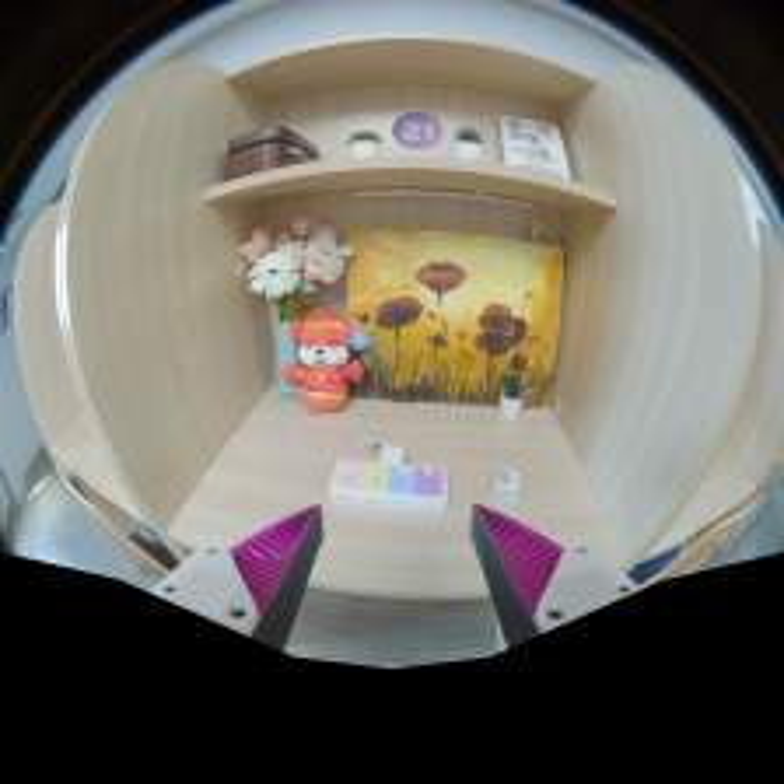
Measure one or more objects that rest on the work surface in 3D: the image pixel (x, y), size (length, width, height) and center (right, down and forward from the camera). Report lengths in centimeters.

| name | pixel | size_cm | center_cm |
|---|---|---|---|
| white pill organizer box | [365, 484] | [18.1, 6.7, 4.0] | [-0.6, 15.7, 47.2] |
| small white box | [505, 484] | [4.4, 4.2, 2.8] | [19.4, 15.8, 48.0] |

